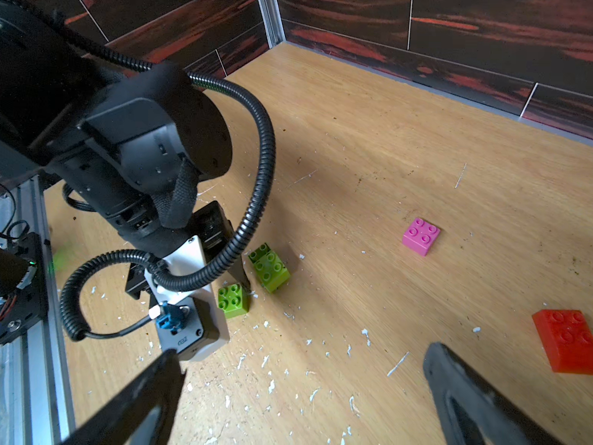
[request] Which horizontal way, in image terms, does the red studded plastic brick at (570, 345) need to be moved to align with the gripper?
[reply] left
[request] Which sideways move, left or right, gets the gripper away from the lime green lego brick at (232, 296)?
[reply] right
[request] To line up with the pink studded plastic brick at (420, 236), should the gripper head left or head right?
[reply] right
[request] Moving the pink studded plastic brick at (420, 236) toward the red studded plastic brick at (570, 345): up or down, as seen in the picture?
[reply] down
